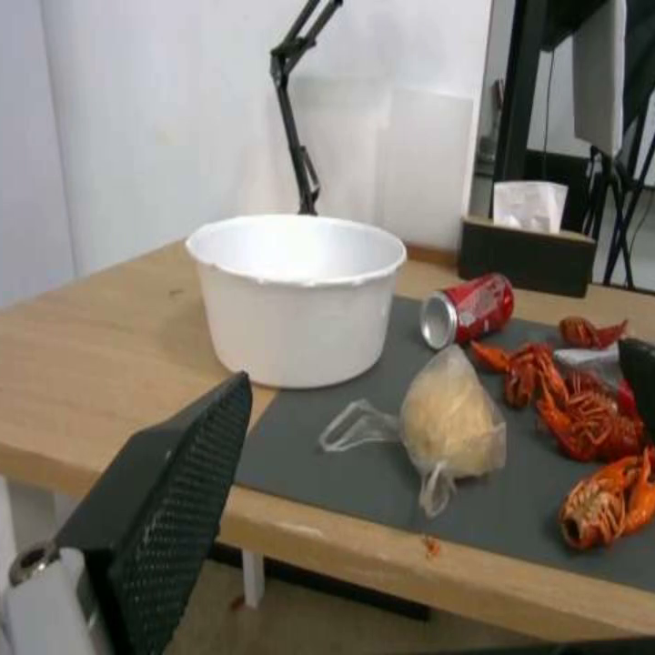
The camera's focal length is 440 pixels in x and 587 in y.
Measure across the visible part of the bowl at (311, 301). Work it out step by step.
Real size ≈ 18.5 cm
Edges: (204, 301), (390, 301)
Size in pixels = 390 - 204 = 186 px
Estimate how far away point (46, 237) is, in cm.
96.1
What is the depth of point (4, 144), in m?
0.849
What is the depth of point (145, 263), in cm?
69.7
